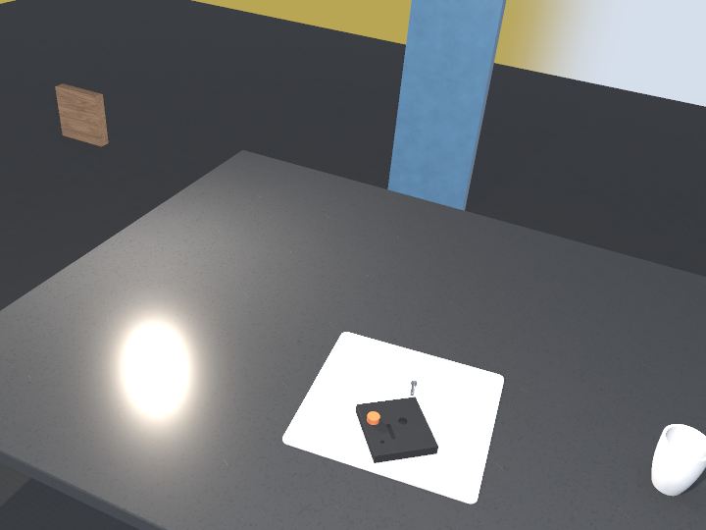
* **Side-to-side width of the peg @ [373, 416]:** 20 mm
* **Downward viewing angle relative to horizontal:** 33°
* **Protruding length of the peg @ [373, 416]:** 9 mm
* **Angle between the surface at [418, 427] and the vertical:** 90°
